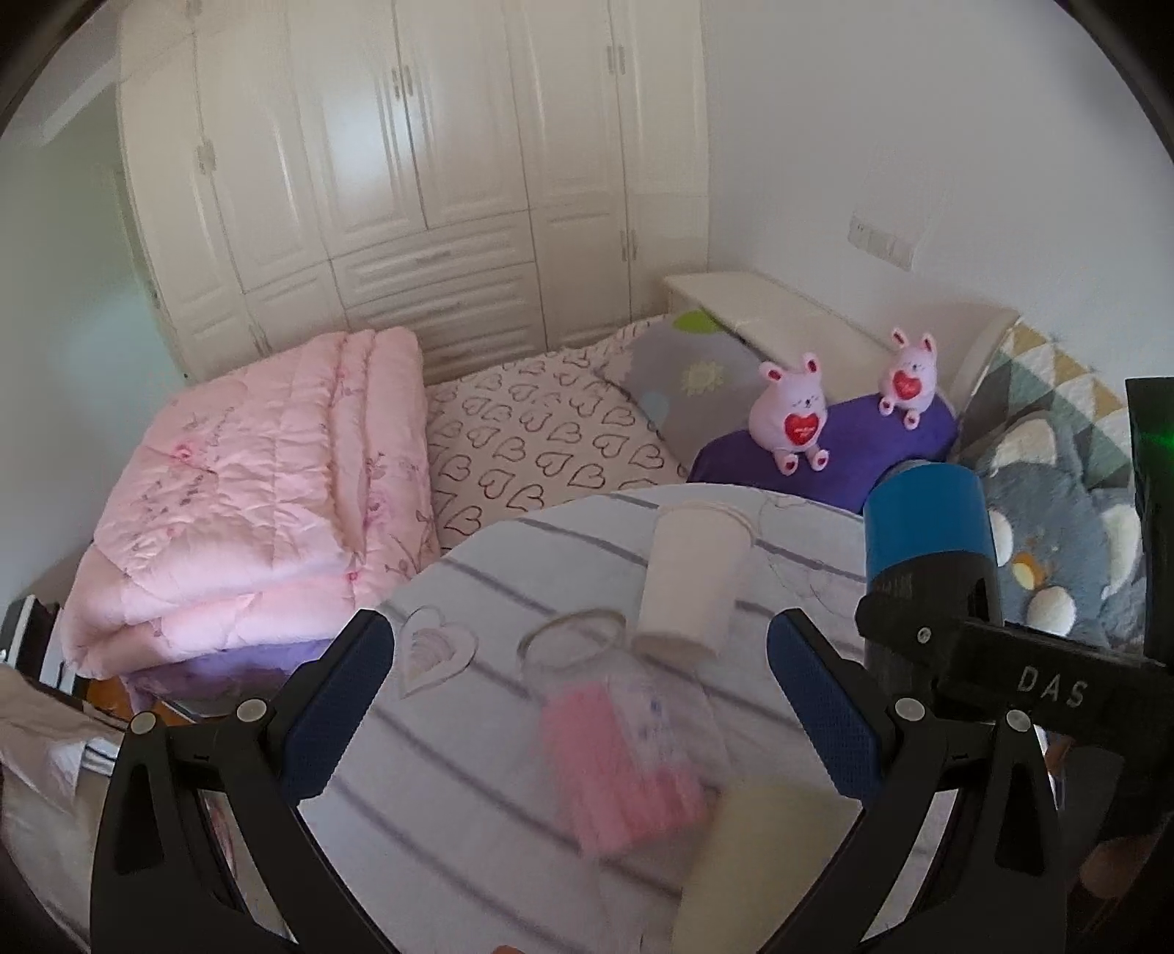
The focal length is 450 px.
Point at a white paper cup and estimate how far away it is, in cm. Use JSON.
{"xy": [703, 541], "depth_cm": 26.2}
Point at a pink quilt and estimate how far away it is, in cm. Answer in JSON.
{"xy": [271, 505], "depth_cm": 65.5}
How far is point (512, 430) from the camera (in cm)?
115.3
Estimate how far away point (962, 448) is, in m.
0.628
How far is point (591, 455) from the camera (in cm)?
105.7
